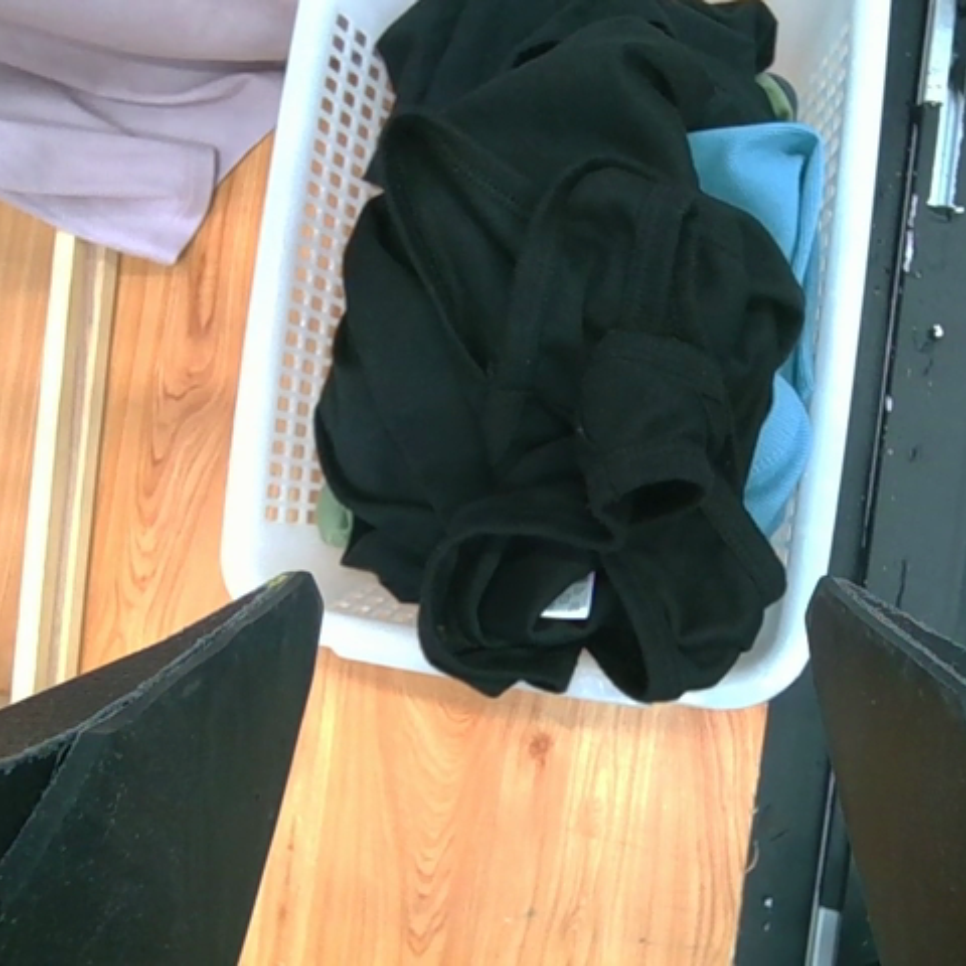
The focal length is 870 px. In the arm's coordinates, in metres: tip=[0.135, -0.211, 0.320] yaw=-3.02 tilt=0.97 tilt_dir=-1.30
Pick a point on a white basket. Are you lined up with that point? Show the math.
White basket: at (832, 51)
Spot straight below the gripper: (672, 575)
Offset right in the picture ≈ 0.064 m
Offset up in the picture ≈ 0.231 m
Picture right, in the arm's axes = (cos(yaw), sin(yaw)) = (cos(-3.02), sin(-3.02)) = (-0.993, -0.121)
Picture up, in the arm's axes = (-sin(yaw), cos(yaw)) = (0.121, -0.993)
Move = offset right × picture right + offset up × picture up = 0.064 × (-0.993, -0.121) + 0.231 × (0.121, -0.993) = (-0.036, -0.237) m
New position = tip + move = (0.135, -0.211) + (-0.036, -0.237) = (0.099, -0.448) m
Length of the move = √((-0.036)² + (-0.237)²) = 0.240 m
Lined up (within 0.02 m)? 0.240 ≥ 0.02, so no
